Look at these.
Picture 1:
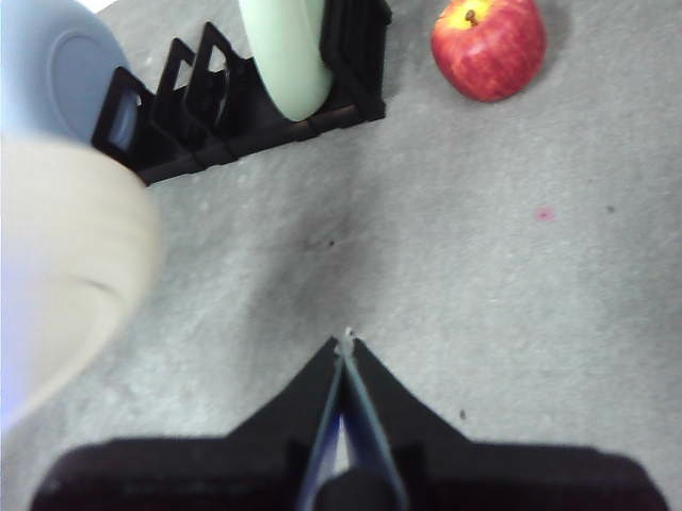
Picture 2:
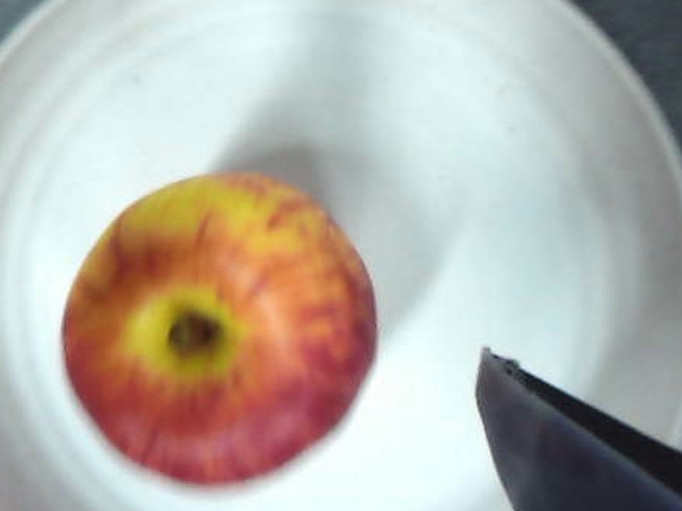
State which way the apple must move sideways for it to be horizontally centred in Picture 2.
Right.
